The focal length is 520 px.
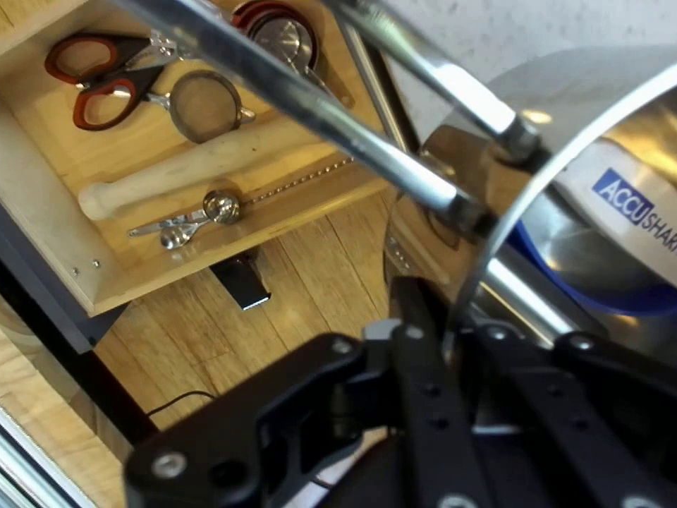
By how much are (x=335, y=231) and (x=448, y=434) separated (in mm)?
1216

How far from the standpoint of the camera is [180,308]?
1.36 metres

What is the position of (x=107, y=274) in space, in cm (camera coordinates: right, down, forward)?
(-27.2, 2.4, 60.2)

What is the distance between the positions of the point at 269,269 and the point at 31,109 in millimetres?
802

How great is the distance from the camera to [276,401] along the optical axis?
100 mm

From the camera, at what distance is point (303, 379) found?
10.6 cm

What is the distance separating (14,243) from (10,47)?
18.8cm

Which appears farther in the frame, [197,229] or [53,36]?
[197,229]

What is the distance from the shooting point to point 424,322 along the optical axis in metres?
0.13

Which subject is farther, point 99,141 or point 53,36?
point 99,141

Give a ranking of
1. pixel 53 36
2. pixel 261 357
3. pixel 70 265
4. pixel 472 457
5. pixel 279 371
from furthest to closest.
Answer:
pixel 261 357 → pixel 70 265 → pixel 53 36 → pixel 279 371 → pixel 472 457

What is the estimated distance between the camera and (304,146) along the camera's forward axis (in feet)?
1.82

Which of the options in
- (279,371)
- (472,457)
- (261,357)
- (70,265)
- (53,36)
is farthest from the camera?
(261,357)

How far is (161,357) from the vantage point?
143.5cm

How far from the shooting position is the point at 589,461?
0.255 ft

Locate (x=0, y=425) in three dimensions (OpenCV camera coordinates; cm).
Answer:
(-36.5, 18.5, 54.8)

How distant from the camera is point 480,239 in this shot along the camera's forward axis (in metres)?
0.13

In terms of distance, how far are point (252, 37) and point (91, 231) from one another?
0.30 meters

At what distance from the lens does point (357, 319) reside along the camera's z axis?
142.4cm

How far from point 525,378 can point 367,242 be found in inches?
48.39

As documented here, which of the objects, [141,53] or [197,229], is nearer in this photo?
[141,53]

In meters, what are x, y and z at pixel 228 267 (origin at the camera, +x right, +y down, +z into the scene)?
(-0.248, 0.030, 1.161)

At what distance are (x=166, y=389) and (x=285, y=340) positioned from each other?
0.39 metres
